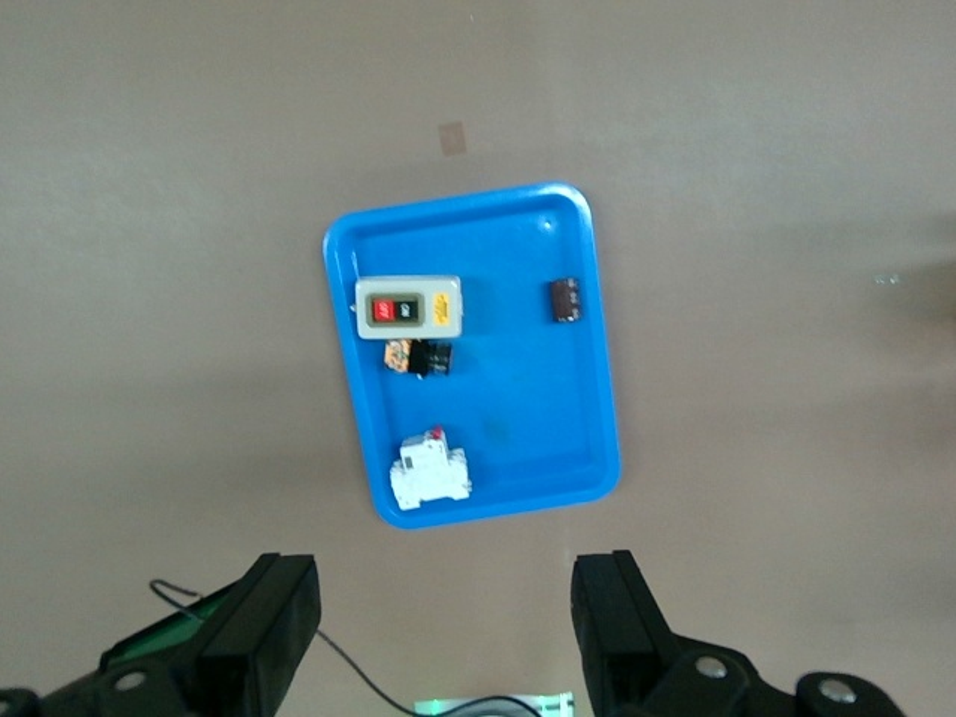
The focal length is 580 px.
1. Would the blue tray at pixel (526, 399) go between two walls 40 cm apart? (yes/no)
yes
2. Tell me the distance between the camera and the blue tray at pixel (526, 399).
about 62.4 cm
